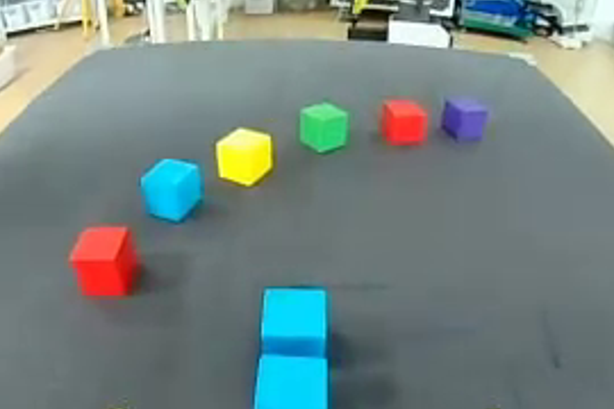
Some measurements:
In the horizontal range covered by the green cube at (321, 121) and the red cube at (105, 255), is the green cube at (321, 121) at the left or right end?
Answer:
right
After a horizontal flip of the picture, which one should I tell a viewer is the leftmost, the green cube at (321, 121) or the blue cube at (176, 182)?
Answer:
the green cube
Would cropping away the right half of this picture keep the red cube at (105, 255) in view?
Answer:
yes
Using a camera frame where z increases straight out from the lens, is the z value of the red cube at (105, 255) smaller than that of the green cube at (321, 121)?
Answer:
yes
